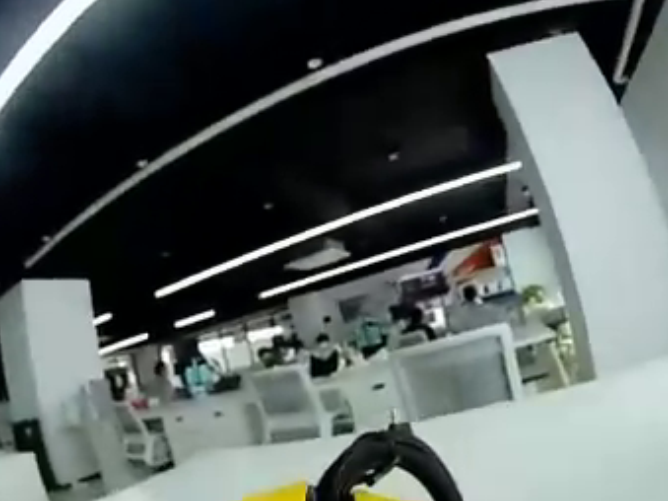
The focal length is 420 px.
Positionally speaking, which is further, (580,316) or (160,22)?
(580,316)

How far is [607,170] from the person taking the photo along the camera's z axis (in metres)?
2.15

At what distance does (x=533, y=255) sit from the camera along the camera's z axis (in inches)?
167.61

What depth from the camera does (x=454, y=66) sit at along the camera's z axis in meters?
2.75

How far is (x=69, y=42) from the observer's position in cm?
173.8

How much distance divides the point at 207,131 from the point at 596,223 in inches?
102.22

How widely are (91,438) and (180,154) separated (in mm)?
2559

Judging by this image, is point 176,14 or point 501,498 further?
point 176,14

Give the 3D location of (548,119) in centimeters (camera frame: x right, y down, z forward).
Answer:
(137.5, -89.5, 235.5)

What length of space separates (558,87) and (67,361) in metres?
4.89

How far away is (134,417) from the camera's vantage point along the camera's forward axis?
2683 mm

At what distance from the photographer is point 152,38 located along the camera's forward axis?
76.92 inches

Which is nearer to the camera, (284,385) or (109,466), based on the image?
(284,385)

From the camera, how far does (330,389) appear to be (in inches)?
89.30

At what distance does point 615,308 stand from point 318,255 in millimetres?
3041

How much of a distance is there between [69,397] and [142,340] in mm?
1184

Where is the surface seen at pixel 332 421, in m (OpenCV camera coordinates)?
(-0.011, 0.925, 2.128)

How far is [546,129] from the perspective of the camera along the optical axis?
235.2 centimetres

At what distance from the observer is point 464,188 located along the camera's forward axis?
439.5 cm

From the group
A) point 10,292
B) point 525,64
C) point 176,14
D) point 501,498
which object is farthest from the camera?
point 10,292

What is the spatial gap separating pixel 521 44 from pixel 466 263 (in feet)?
8.17

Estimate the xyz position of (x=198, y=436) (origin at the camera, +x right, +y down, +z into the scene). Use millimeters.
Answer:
(-907, 1204, 2432)

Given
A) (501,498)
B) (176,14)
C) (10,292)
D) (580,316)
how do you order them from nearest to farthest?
(501,498)
(176,14)
(580,316)
(10,292)
